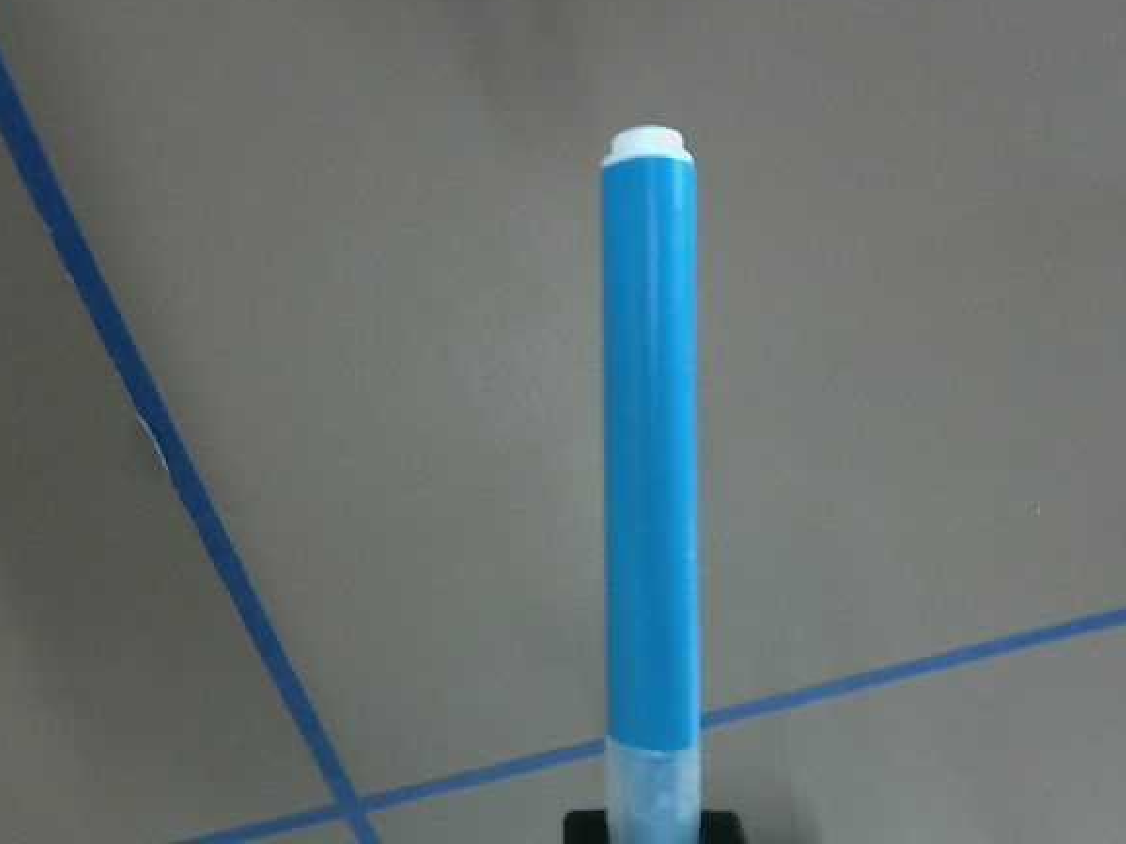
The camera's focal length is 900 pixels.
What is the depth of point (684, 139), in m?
0.302
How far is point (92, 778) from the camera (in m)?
0.398
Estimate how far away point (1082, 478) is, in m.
0.383
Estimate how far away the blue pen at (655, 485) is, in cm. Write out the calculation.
Real span ≈ 1.3 cm
Endpoints: (606, 485), (696, 485)
Span in pixels = 696 - 606 = 90 px
Distance = focal length · real span / span in pixels = 900 · 1.3 / 90 = 13.0 cm
